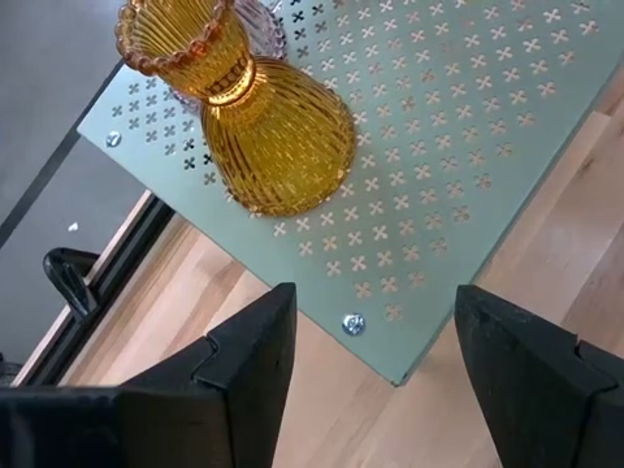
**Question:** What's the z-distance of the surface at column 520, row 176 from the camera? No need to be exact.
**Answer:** Around 17 cm.

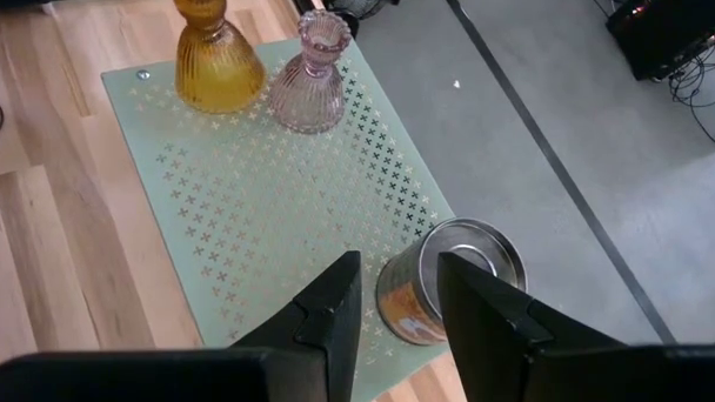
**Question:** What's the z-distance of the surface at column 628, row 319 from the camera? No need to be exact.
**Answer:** Around 157 cm.

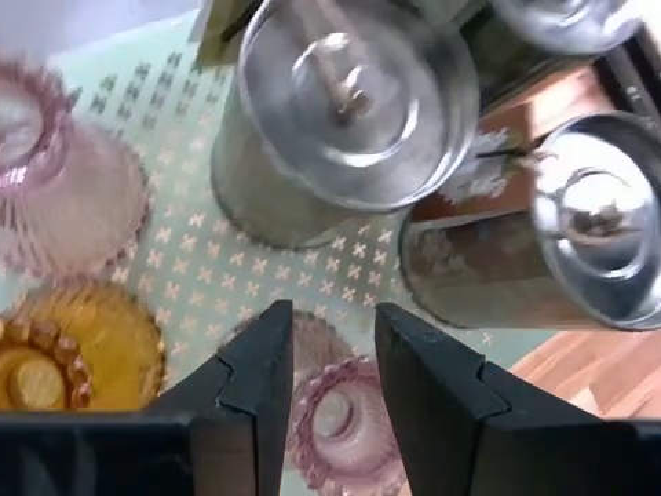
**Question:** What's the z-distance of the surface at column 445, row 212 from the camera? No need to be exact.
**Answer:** Around 17 cm.

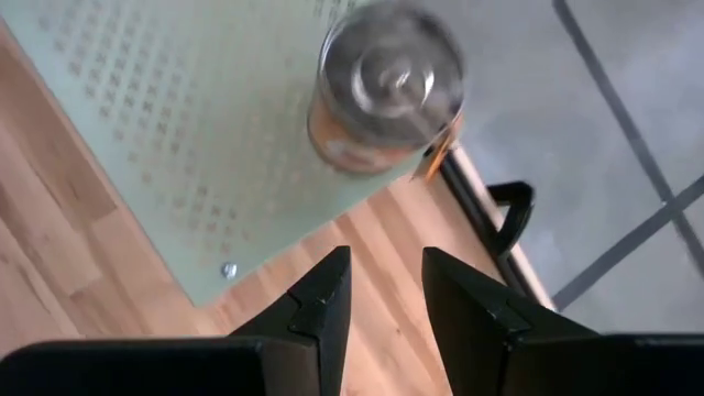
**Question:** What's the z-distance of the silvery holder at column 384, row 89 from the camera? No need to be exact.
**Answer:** Around 17 cm.

